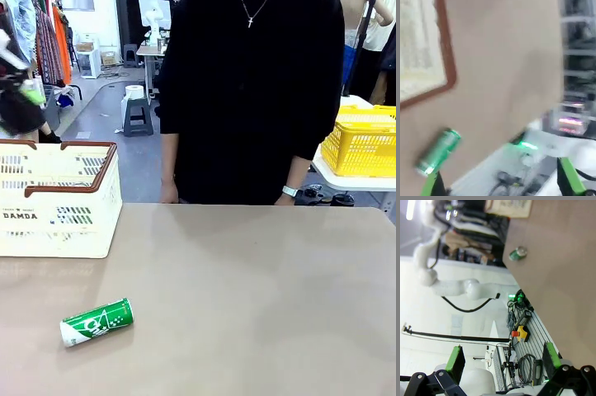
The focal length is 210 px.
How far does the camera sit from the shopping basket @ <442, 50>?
31.5 centimetres
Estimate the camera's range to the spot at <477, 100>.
68.0 centimetres
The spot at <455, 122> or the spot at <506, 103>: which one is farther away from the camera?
the spot at <506, 103>
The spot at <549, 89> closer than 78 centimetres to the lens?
nope
